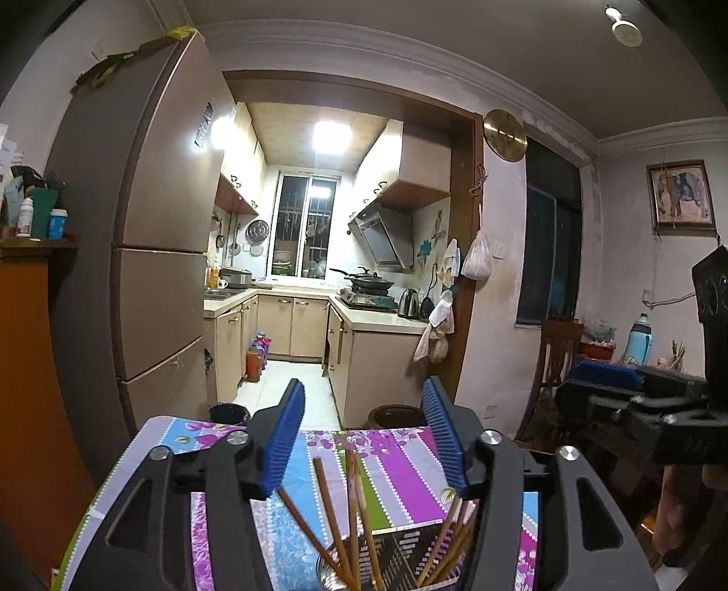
(1) Which one is farther, camera-wise: the surface at (287, 316) or the chair at (559, 358)?
Solution: The more distant is the surface at (287, 316).
(2) How much distance separates the camera from the surface at (438, 93)?
Solution: That's 1.20 m.
(3) Tell me the distance from the viewpoint to the surface at (536, 383).
Solution: 1.59 m or so.
(4) What's the depth of the surface at (549, 254) in this frame?
Solution: 1.62 m, roughly.
(5) Taking depth into account, what's the distance between the surface at (549, 254) and the chair at (559, 358)?
Solution: It's about 0.73 m.
(6) Say whether the surface at (396, 153) is located less than 2 m from the camera that shot this. (yes/no)
Solution: Yes
(7) Compute the norm of the vector from the surface at (396, 153) to the surface at (536, 383).
Solution: Estimated: 1.77 m.
(8) For this image, determine the depth of the surface at (164, 125).
Solution: Somewhere near 0.49 m.
